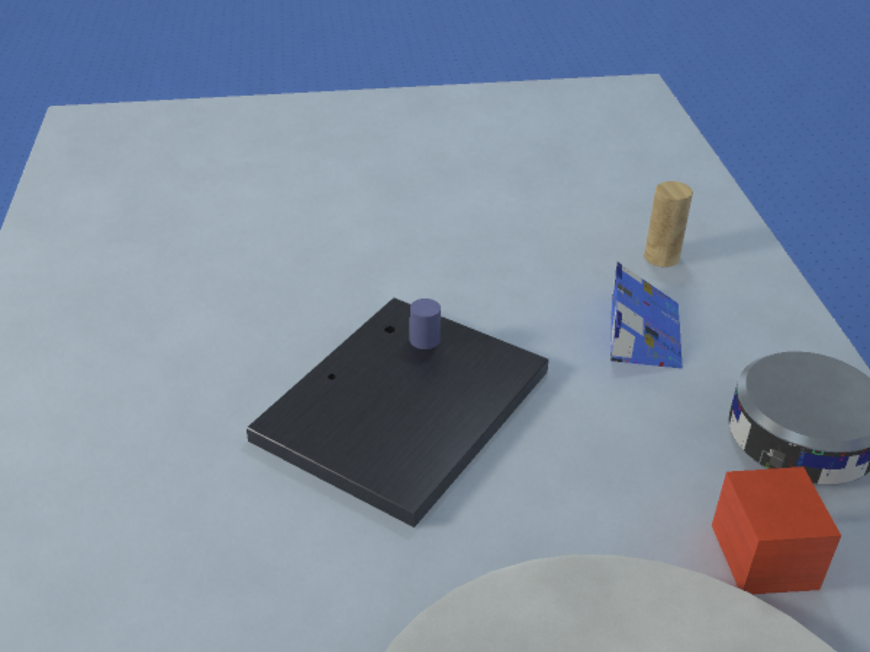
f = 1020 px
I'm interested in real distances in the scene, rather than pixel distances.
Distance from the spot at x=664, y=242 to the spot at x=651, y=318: 0.08 m
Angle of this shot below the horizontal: 38 degrees
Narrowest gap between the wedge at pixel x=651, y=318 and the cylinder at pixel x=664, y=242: 0.04 m
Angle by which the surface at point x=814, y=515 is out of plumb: 90 degrees
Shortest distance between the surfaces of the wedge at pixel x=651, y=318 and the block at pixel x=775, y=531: 0.13 m
